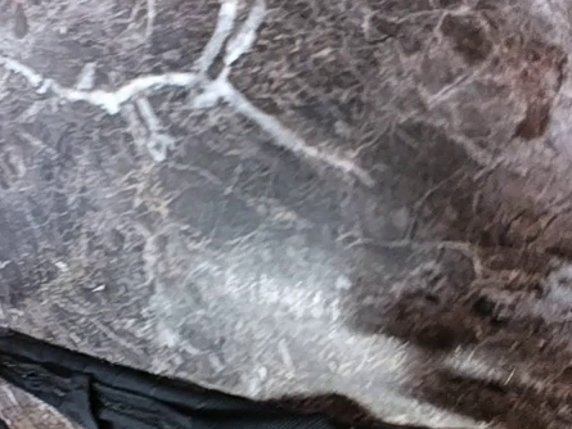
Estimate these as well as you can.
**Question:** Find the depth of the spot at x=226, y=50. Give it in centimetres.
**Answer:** Around 10.5 centimetres.

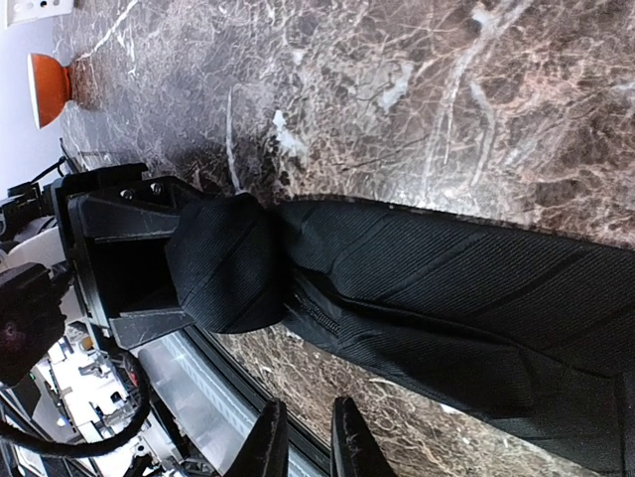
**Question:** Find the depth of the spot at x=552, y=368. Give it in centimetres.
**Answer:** Around 7.1 centimetres.

